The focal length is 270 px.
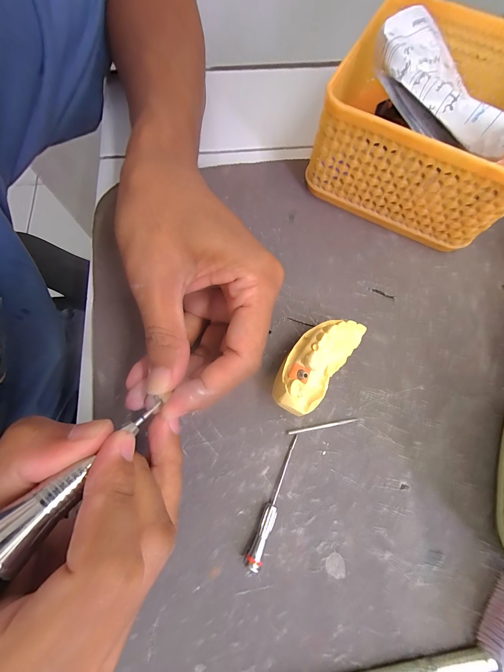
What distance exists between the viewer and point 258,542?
0.14 metres

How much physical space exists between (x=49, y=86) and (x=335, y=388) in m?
0.31

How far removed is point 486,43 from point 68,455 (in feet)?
1.11

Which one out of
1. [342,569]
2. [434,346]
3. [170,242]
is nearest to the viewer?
[170,242]

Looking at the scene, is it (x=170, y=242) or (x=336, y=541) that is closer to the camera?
(x=170, y=242)

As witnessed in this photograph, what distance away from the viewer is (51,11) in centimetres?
17.0

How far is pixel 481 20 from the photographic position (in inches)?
6.90

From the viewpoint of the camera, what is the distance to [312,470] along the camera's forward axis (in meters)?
0.15

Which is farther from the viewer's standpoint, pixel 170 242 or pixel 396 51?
pixel 396 51

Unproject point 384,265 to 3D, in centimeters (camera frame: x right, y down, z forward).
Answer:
(9.6, -5.1, 19.7)

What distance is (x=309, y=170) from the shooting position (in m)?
0.20

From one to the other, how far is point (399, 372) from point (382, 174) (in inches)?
4.92

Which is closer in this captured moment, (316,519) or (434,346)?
(316,519)

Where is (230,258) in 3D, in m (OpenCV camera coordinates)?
(-0.010, -0.035, 0.123)

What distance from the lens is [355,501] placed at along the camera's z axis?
15.0 centimetres

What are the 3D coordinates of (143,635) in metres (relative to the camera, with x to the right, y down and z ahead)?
(-0.053, 0.146, 0.132)

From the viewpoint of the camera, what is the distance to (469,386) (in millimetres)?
171

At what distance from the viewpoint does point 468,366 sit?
0.573ft

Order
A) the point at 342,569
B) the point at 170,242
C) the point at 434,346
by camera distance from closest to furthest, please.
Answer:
1. the point at 170,242
2. the point at 342,569
3. the point at 434,346

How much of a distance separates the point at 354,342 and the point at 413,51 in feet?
0.56

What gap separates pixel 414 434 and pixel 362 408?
0.108 ft

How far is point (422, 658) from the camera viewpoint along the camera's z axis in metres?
0.13

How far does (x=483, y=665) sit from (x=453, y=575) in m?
0.03
